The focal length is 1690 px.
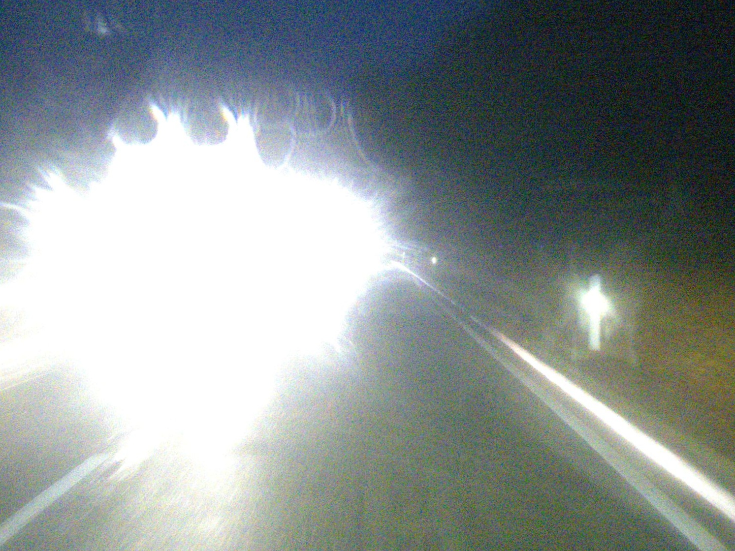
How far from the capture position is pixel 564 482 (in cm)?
1085

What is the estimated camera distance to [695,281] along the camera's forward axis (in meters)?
23.6

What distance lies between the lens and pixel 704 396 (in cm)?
1485

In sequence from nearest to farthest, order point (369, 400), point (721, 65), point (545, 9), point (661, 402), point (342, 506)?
1. point (342, 506)
2. point (661, 402)
3. point (369, 400)
4. point (721, 65)
5. point (545, 9)

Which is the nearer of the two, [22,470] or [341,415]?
[22,470]

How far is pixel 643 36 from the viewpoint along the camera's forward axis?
3930cm

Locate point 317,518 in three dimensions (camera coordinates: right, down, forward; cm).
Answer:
(-27, 134, 932)

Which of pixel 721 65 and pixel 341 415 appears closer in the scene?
pixel 341 415

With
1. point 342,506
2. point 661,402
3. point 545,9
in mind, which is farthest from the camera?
point 545,9

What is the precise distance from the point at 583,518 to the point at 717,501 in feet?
3.56

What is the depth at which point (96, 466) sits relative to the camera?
11.3 meters

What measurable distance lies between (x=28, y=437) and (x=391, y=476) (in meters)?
3.62

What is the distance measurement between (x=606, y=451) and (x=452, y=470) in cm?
187

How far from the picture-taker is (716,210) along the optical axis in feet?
103

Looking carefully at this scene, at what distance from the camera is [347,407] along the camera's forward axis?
600 inches

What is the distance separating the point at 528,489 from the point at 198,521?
2.37 m

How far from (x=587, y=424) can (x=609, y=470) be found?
8.43 ft

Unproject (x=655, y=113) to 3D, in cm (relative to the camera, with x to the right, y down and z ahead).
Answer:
(663, -371, 3869)

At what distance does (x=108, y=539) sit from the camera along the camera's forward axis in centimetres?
866

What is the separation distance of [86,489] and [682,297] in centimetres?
1373

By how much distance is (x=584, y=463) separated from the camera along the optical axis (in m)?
11.6

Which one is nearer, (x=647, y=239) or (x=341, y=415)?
(x=341, y=415)

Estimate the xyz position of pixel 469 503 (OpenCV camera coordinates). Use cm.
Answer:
(60, 134, 1000)
